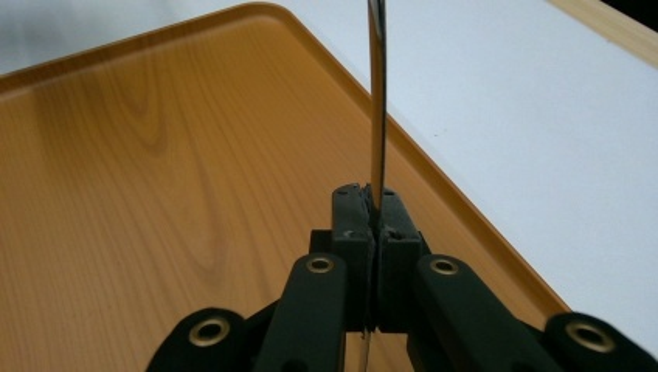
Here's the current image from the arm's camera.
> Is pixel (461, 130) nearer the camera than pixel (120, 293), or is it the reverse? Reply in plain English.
I'd say pixel (120, 293).
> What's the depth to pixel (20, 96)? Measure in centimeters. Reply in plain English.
That's 24.6 centimeters.
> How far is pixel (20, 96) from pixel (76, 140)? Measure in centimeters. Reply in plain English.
Roughly 6.8 centimeters in a straight line.
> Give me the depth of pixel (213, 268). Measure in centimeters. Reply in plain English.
18.3 centimeters, roughly.
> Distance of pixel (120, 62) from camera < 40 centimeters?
Yes.
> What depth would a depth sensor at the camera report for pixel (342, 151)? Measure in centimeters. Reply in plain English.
Estimated at 22.6 centimeters.
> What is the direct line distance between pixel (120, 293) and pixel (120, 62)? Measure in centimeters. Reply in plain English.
Around 19.0 centimeters.
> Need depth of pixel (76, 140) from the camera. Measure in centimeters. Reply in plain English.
Maybe 22.6 centimeters.
